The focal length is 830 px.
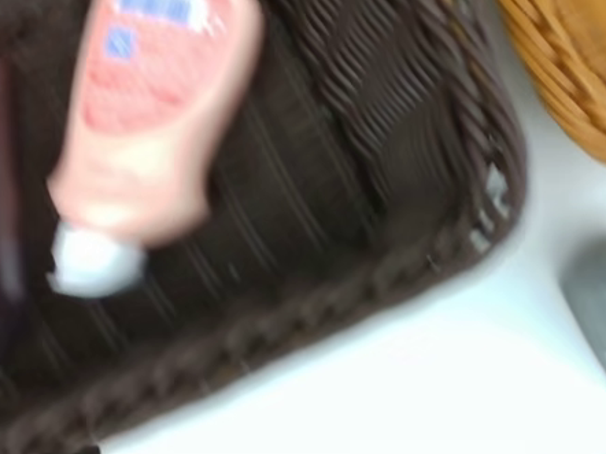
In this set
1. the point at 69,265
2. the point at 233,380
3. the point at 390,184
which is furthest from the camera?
the point at 390,184

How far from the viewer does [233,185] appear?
0.313 metres

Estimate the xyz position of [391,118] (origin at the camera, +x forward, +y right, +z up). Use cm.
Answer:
(27.3, 2.9, 3.6)

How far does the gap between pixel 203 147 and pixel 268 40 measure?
2.61 inches

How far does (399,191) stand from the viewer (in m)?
0.285

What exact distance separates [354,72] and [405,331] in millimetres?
100

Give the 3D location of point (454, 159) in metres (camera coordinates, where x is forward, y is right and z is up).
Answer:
(0.241, 0.044, 0.020)

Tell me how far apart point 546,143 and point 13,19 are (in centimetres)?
20.4

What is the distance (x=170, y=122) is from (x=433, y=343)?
0.129 m

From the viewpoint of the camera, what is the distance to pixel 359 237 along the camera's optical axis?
11.87 inches

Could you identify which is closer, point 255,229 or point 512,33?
point 512,33

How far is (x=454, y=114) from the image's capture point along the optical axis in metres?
0.235

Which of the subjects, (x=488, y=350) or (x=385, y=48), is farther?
(x=488, y=350)

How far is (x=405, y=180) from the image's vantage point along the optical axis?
279 millimetres

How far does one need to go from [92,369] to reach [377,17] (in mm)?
163

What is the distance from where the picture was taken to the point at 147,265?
0.312m

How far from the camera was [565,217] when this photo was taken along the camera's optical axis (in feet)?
1.035

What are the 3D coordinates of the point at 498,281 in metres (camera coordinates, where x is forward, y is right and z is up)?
(0.315, 0.075, -0.021)

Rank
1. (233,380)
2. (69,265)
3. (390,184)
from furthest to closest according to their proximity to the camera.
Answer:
(390,184), (69,265), (233,380)

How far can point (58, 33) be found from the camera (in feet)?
1.051

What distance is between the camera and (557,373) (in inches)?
12.23

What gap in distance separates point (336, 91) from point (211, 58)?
50 millimetres
